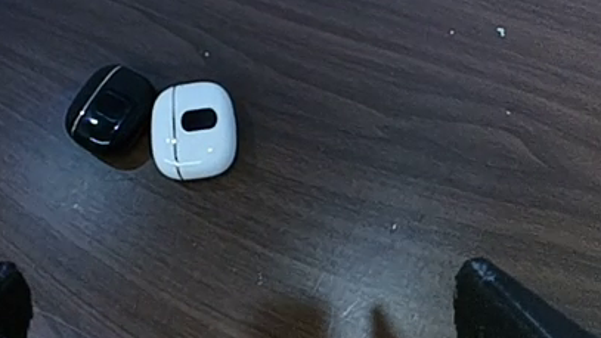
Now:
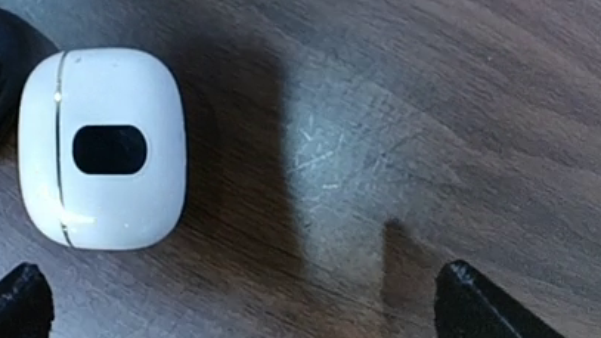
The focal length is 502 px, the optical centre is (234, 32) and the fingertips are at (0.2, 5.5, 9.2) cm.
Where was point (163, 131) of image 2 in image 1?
[225, 111]
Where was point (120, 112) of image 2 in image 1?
[204, 103]
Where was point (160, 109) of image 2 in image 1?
[223, 102]
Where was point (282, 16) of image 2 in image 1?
[281, 68]
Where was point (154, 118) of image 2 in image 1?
[220, 106]
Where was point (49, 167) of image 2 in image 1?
[169, 135]
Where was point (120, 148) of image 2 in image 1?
[204, 118]
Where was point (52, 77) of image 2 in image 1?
[169, 94]
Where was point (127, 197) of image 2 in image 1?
[208, 140]
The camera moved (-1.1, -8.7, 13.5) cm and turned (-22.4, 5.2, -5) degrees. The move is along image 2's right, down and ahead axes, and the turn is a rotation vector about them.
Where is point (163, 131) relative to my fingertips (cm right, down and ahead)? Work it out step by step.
In image 1: (225, 111)
Lens distortion: small
With the camera's turn undone = (225, 111) rotated by (22.4, -5.2, 5) degrees = (180, -91)
Disparity in y = -91 - 131 = -222 px
Pixels from centre = -91 - 32 = -123 px
Depth = (focal length * move down - pixels from centre * move ahead) / disparity = (502 * (-8.7) - (-123) * 13.5) / (-222) = (-4367.4 - (-1660.5)) / (-222) = -2706.9 / (-222) = 12.2 cm
Right of the camera = (x - centre x) * depth / focal length = (163 - 234) * 12.2 / 502 = -1.7 cm
Down from the camera = (y - centre y) * depth / focal length = (131 - 32) * 12.2 / 502 = 2.4 cm
From the fingertips = (right, down, depth) - fingertips = (-1.7, 2.4, 12.2) - (0.2, 5.5, 9.2) = (-1.9, -3.1, 3.0) cm
If I closed now, would that point be between the fingertips? no
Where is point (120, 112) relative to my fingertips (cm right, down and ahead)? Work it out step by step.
In image 1: (204, 103)
Lens distortion: small
With the camera's turn undone = (204, 103) rotated by (22.4, -5.2, 5) degrees = (159, -102)
Disparity in y = -102 - 112 = -214 px
Pixels from centre = -102 - 32 = -134 px
Depth = (focal length * move down - pixels from centre * move ahead) / disparity = (502 * (-8.7) - (-134) * 13.5) / (-214) = (-4367.4 - (-1809)) / (-214) = -2558.4 / (-214) = 12.0 cm
Right of the camera = (x - centre x) * depth / focal length = (120 - 234) * 12.0 / 502 = -2.7 cm
Down from the camera = (y - centre y) * depth / focal length = (112 - 32) * 12.0 / 502 = 1.9 cm
From the fingertips = (right, down, depth) - fingertips = (-2.7, 1.9, 12.0) - (0.2, 5.5, 9.2) = (-2.9, -3.6, 2.8) cm
If I closed now, would that point be between the fingertips? no
